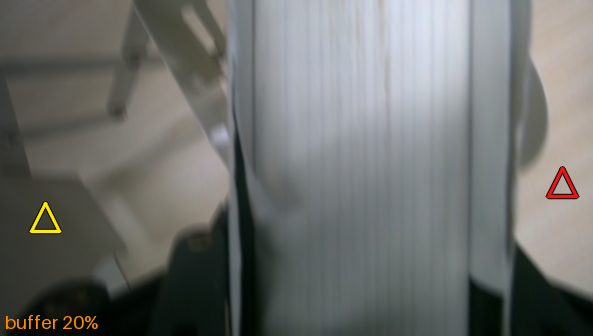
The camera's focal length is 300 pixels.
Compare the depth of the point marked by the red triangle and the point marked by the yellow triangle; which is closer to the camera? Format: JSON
{"value": "point marked by the yellow triangle"}
